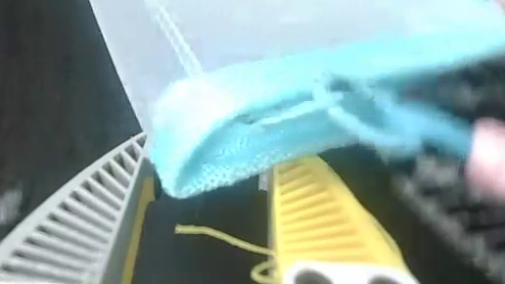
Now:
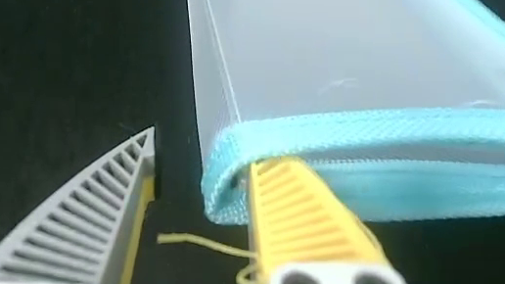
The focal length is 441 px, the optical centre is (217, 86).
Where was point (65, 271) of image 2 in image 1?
on the gripper
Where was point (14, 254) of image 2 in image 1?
on the gripper
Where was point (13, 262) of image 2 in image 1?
on the gripper
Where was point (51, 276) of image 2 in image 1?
on the gripper
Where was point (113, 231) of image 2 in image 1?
on the gripper
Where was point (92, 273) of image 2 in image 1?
on the gripper
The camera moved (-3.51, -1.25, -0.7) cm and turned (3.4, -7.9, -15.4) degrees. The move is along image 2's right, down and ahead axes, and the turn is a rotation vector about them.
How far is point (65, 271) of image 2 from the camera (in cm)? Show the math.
Same point in image 1: it moves with the camera, so can't triangulate
Depth ≈ 8.2 cm
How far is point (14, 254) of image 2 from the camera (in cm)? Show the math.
Same point in image 1: it moves with the camera, so can't triangulate
Depth ≈ 8.3 cm
